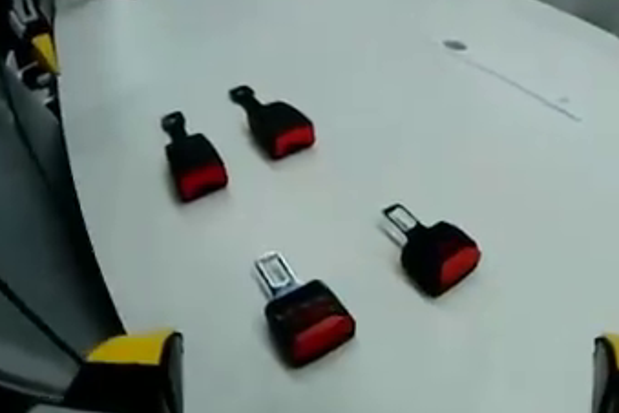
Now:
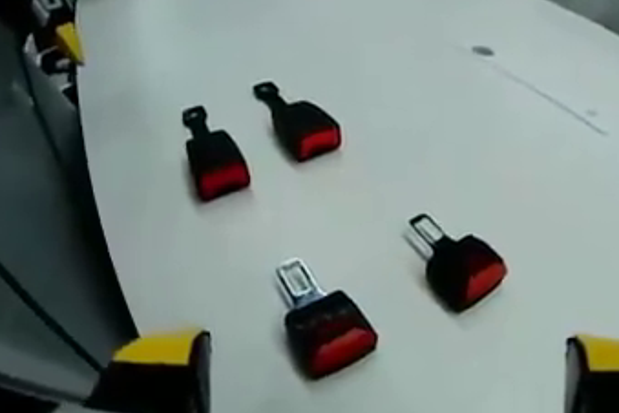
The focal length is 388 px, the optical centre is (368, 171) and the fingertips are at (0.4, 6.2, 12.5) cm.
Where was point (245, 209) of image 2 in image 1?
[224, 207]
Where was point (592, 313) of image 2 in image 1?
[573, 297]
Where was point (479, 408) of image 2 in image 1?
[461, 392]
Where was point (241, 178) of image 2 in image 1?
[219, 178]
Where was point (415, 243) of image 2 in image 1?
[389, 232]
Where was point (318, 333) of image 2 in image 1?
[297, 322]
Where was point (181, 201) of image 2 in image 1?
[162, 203]
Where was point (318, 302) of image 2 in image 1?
[296, 292]
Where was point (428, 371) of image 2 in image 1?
[407, 356]
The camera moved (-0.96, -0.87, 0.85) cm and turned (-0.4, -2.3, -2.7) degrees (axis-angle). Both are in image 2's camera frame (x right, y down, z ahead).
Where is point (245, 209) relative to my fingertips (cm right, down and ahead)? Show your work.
In image 1: (224, 207)
Lens distortion: too large to triangulate
Depth by eye ≈ 32.7 cm
Right of the camera ≈ -10.8 cm
Down from the camera ≈ 3.3 cm
From the fingertips = (right, down, depth) − fingertips = (-10.8, 3.3, 32.7) − (0.4, 6.2, 12.5) = (-11.2, -2.9, 20.2) cm
Between the fingers? no
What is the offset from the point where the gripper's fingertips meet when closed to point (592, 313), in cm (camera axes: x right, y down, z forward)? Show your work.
In image 1: (573, 297)
Lens distortion: too large to triangulate
Depth by eye ≈ 27.7 cm
Right of the camera ≈ 19.2 cm
Down from the camera ≈ 12.1 cm
From the fingertips = (right, down, depth) − fingertips = (19.2, 12.1, 27.7) − (0.4, 6.2, 12.5) = (18.8, 5.9, 15.2) cm
Between the fingers? no
